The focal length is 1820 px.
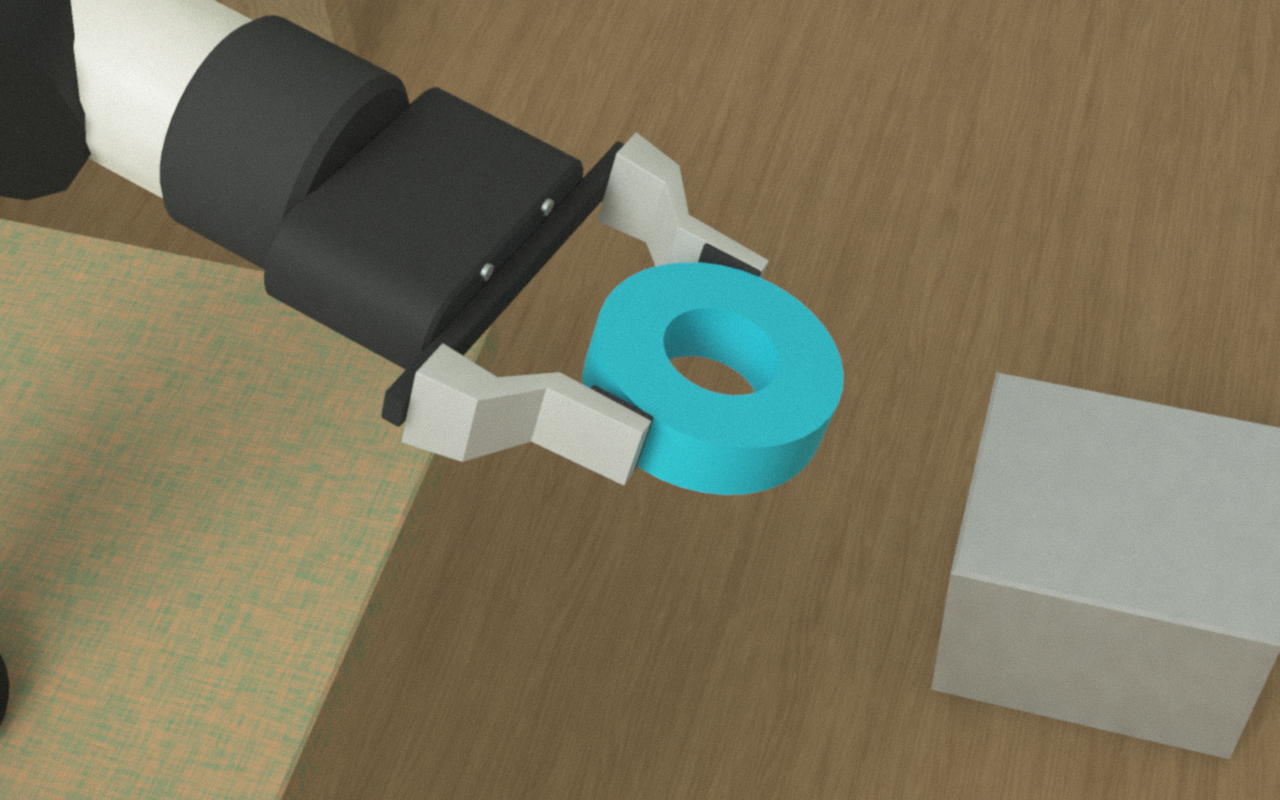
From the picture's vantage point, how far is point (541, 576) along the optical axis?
196.5 centimetres

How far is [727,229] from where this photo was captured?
226.2 cm

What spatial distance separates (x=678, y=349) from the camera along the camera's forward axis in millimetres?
505

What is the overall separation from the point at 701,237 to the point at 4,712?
1.625 feet

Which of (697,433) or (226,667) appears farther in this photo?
(226,667)

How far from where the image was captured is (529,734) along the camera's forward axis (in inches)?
72.87

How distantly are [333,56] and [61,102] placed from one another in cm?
7.4

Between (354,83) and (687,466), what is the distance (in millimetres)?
137

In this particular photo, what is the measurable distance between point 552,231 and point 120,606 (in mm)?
464

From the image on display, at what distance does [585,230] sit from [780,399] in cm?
181.0

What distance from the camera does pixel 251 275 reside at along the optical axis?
1013 mm

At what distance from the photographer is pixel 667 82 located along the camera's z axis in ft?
7.97

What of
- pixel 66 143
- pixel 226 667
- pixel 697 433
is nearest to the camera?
pixel 697 433

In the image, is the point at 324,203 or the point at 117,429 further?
the point at 117,429

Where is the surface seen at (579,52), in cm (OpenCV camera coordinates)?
(-8.2, -47.2, 247.3)

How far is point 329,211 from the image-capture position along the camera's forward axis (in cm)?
47.9

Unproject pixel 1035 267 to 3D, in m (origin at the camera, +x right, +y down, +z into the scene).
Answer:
(0.478, -0.160, 2.200)

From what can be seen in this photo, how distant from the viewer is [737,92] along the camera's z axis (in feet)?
7.91

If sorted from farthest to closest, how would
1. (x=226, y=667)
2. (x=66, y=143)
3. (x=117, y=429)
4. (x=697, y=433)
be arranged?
(x=117, y=429), (x=226, y=667), (x=66, y=143), (x=697, y=433)

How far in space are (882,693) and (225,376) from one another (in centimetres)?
105.4

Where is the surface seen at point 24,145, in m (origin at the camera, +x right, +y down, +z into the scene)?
(-0.173, -0.072, 0.512)

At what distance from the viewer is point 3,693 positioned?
0.85 meters

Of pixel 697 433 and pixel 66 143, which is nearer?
pixel 697 433
